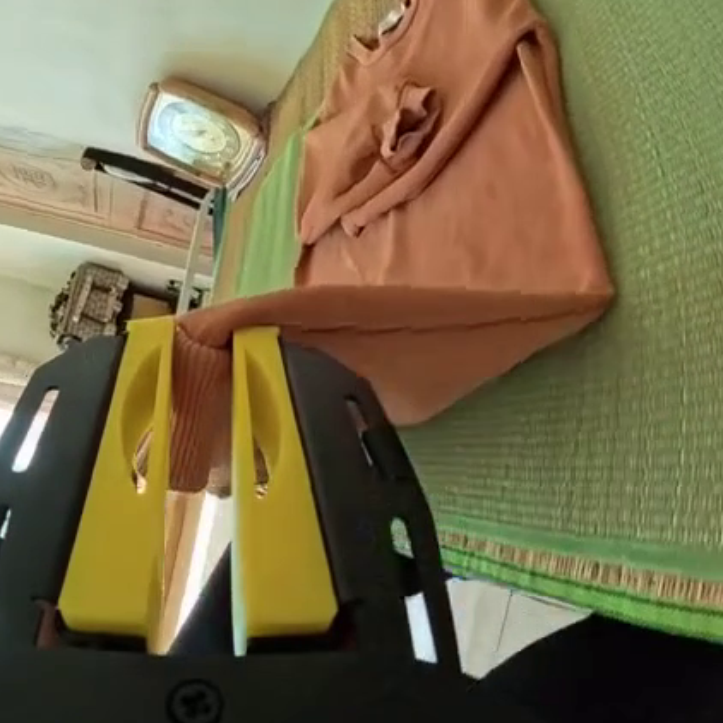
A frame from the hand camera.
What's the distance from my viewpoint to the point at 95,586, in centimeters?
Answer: Close to 5.7cm.
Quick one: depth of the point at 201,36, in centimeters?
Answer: Close to 98.6cm.
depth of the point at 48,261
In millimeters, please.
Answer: It's 2418mm away.
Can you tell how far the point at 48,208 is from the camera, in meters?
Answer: Looks like 1.966m.
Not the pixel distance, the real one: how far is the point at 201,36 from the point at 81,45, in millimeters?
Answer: Just about 345mm.
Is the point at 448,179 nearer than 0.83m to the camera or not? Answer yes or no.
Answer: Yes
